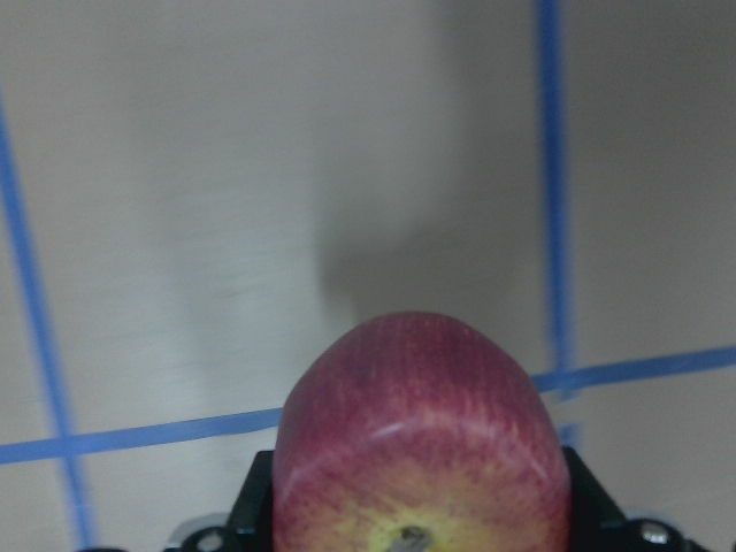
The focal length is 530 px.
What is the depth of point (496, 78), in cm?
22.2
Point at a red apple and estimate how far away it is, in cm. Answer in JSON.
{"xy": [418, 445], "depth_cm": 10.7}
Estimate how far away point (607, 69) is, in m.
0.221
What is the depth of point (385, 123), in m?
0.226
